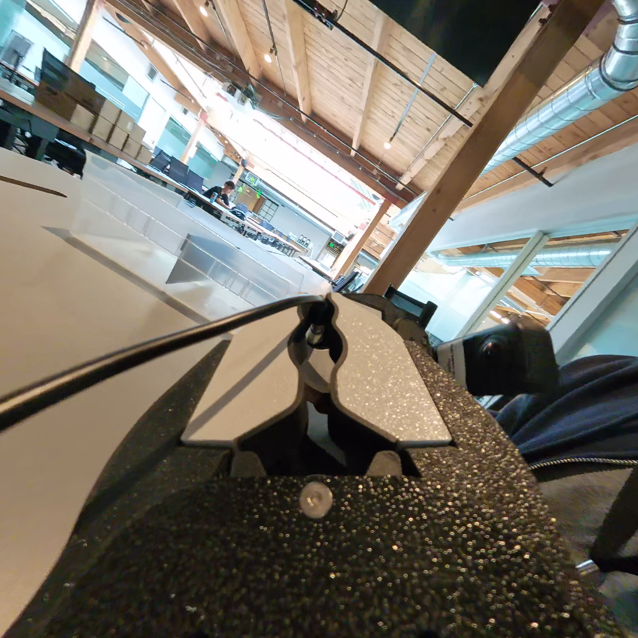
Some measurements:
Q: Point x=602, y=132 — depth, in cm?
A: 262.7 cm
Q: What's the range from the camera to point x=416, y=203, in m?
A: 4.666 m
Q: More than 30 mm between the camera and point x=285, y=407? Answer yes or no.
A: Yes
